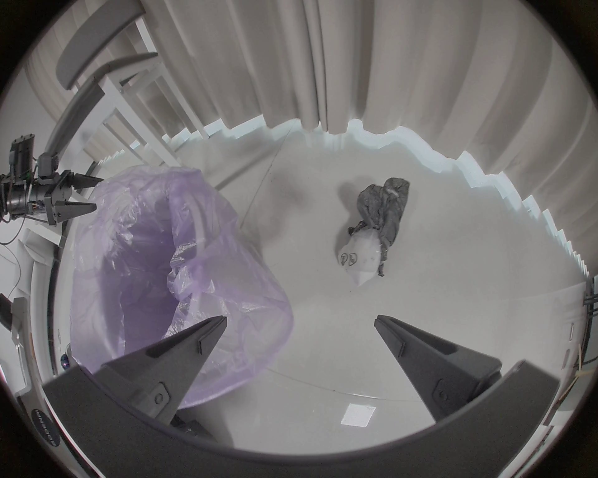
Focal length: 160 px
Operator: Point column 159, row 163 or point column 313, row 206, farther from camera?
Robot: point column 159, row 163
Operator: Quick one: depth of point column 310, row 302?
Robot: ~31.5 cm
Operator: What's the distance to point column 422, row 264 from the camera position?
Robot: ~30.3 cm
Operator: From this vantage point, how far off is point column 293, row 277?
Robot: ~33.9 cm
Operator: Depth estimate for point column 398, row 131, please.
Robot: ~43.9 cm
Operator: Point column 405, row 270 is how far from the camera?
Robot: ~30.6 cm
